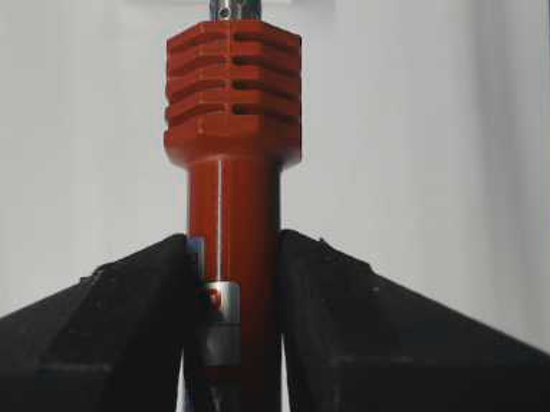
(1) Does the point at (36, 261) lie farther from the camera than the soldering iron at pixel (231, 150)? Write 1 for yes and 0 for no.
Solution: 1
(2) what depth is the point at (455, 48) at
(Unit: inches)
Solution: roughly 12.0 inches
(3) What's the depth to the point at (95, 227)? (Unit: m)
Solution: roughly 0.288 metres
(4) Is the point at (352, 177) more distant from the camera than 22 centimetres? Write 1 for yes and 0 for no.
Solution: 1
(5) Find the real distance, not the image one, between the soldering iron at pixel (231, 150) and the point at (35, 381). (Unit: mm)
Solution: roughly 79 millimetres
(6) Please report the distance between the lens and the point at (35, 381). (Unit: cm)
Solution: roughly 8.1 centimetres
